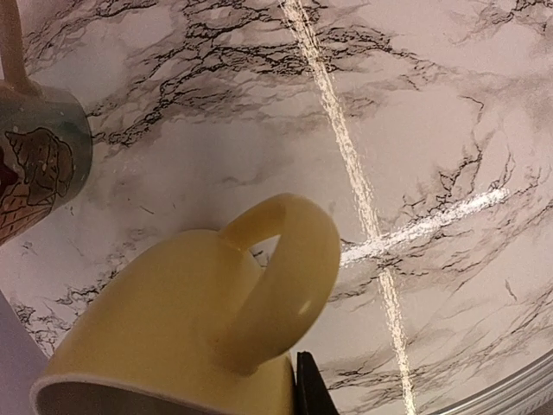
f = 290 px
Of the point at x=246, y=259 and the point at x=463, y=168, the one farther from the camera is the point at x=463, y=168.
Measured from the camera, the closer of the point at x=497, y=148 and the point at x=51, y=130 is the point at x=51, y=130.
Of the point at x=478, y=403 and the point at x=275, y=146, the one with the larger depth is the point at x=478, y=403.
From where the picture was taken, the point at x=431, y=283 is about 16.0 cm away.
